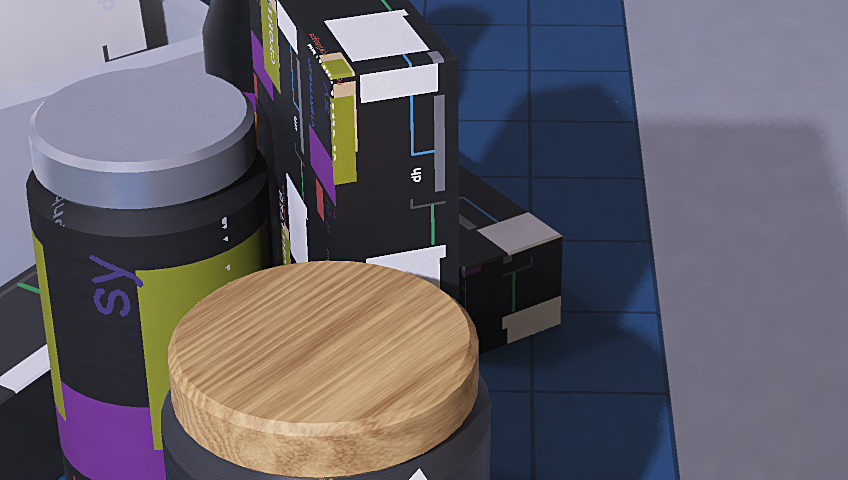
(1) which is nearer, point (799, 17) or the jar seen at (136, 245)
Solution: the jar seen at (136, 245)
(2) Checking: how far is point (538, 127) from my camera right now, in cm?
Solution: 82.6 centimetres
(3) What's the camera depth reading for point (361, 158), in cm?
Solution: 46.6 centimetres
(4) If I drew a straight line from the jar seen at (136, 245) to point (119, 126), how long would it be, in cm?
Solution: 3.5 centimetres
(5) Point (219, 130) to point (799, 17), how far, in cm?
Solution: 220.0 centimetres
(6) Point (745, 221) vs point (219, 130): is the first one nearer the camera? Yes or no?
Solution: no
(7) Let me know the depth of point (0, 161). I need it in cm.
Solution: 68.8 centimetres
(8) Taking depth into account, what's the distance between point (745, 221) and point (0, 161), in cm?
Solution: 153.2 centimetres
